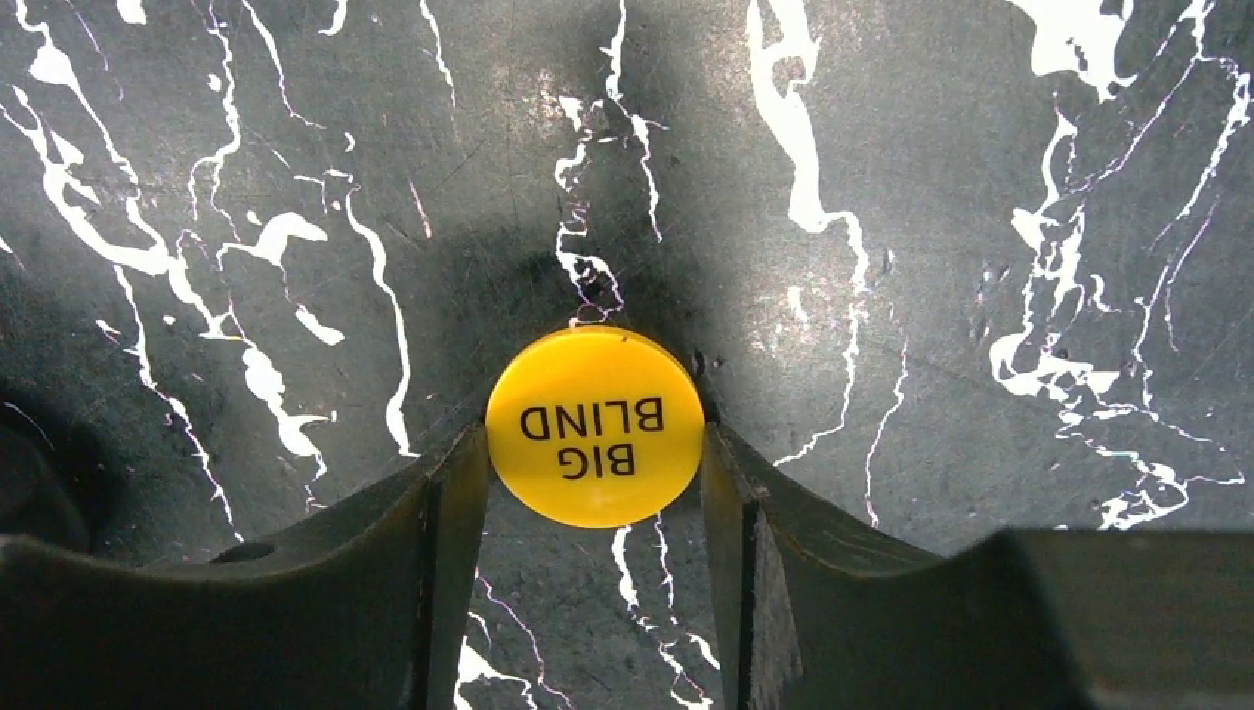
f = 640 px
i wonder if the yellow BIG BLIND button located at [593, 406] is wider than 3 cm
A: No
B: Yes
B: Yes
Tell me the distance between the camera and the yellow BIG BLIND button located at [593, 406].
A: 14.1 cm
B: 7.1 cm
A: 14.1 cm
